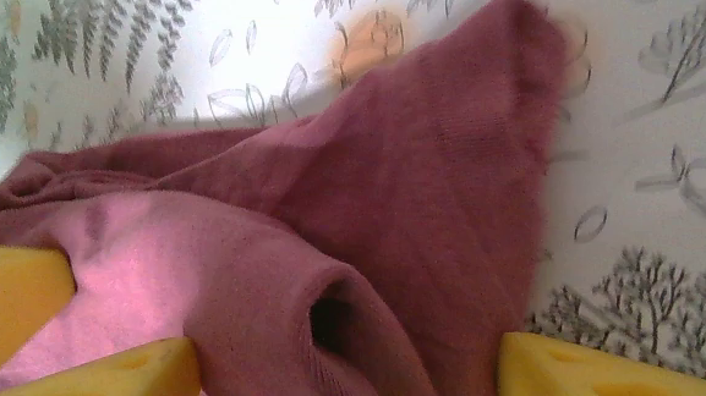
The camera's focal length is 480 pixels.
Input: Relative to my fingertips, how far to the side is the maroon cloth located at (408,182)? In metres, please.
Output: 0.013 metres right.
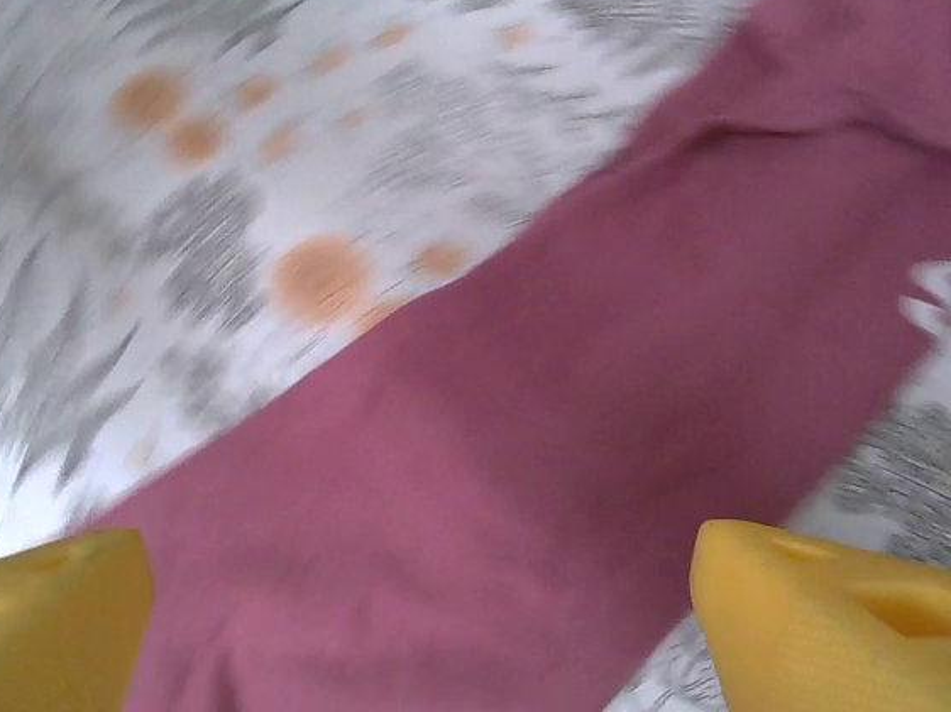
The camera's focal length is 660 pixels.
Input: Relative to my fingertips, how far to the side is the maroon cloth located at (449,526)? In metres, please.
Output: 0.012 metres right.
